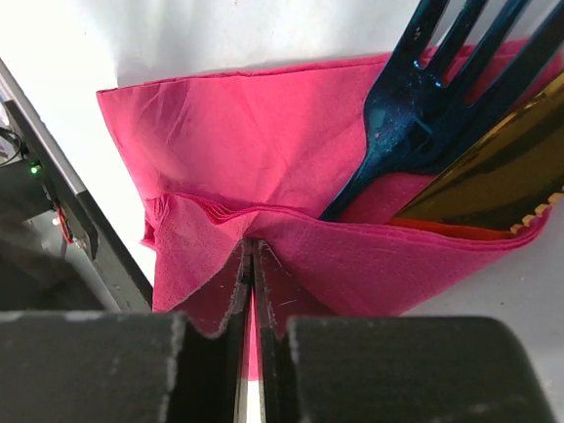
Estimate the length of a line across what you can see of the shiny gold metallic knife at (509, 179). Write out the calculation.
True size ~ 1.7 cm
Edges: (477, 142), (539, 214)
Size in the image = sqrt((539 - 477)**2 + (214 - 142)**2) = 95 px
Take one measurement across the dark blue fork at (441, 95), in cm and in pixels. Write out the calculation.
True size ~ 2.3 cm
Edges: (386, 65), (494, 124)
Size in the image = sqrt((494 - 386)**2 + (124 - 65)**2) = 123 px
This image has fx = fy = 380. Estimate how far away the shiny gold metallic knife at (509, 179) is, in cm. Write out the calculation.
Depth = focal length * true size / size in the image = 380 * 1.7 / 95 = 6.8 cm
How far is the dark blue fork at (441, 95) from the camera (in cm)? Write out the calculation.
Depth = focal length * true size / size in the image = 380 * 2.3 / 123 = 7.1 cm
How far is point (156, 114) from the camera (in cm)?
16.5
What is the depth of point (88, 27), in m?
0.193
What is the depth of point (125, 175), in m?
0.244
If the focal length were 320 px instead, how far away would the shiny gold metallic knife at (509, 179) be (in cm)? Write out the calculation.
Depth = focal length * true size / size in the image = 320 * 1.7 / 95 = 5.7 cm
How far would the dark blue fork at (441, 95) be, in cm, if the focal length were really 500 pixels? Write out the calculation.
Depth = focal length * true size / size in the image = 500 * 2.3 / 123 = 9.3 cm
